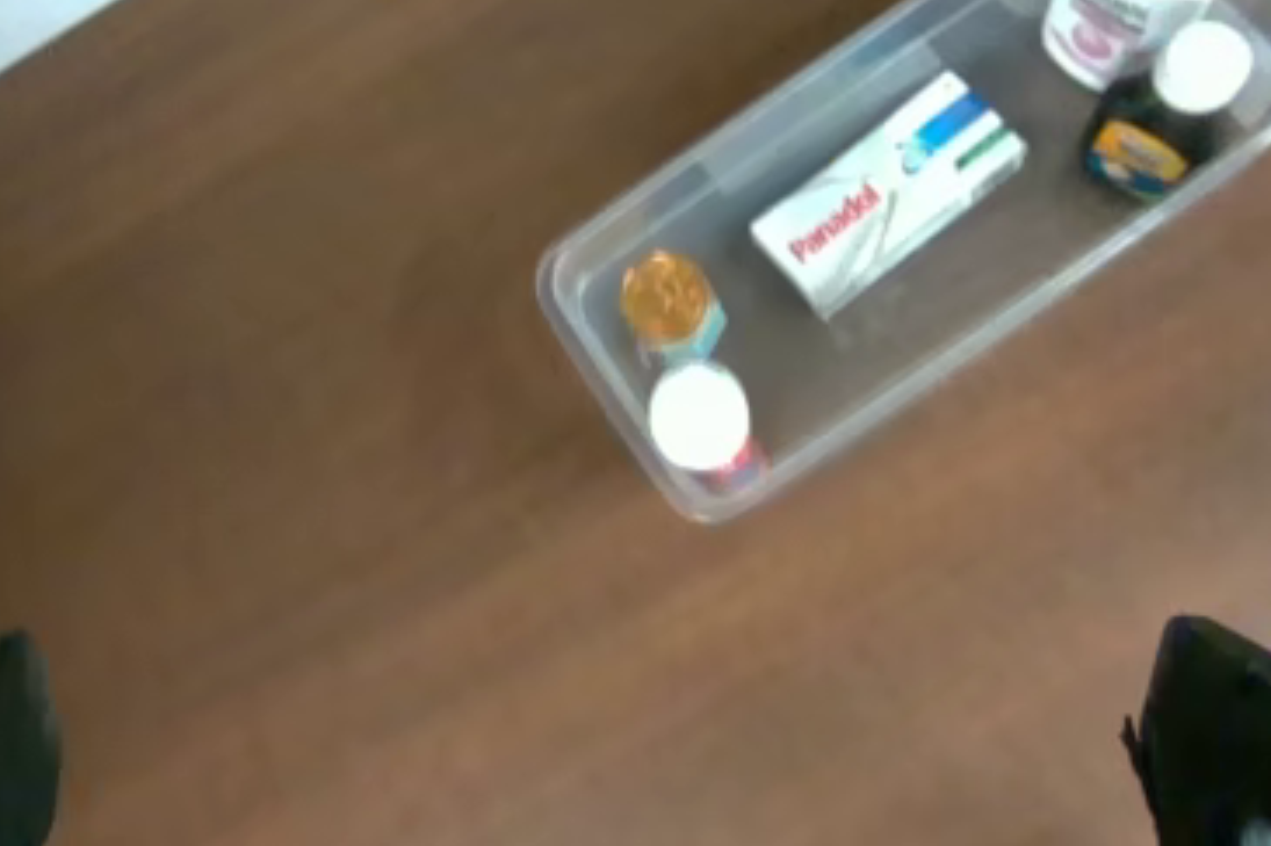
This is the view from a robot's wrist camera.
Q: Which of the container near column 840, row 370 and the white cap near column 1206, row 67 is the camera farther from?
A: The container sits farther back.
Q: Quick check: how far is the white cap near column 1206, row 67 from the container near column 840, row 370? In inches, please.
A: Estimated: 7.9 inches.
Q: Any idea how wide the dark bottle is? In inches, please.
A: Best guess: 1.8 inches.
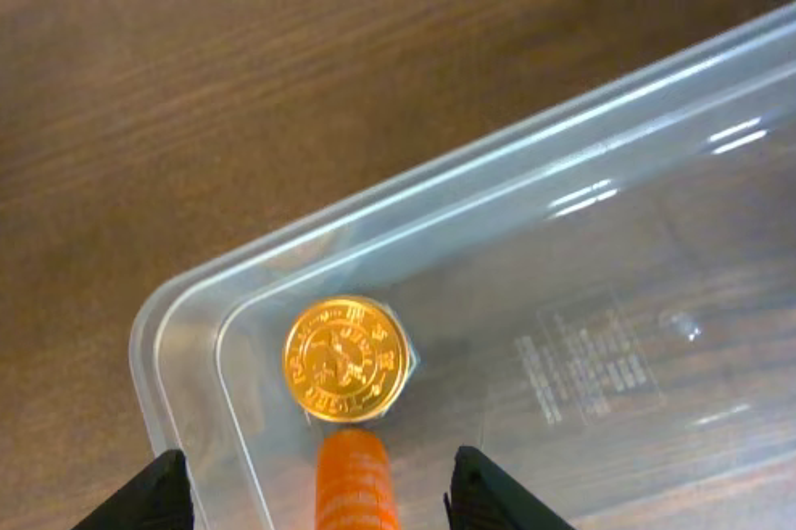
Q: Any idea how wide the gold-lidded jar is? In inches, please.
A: Best guess: 1.6 inches.
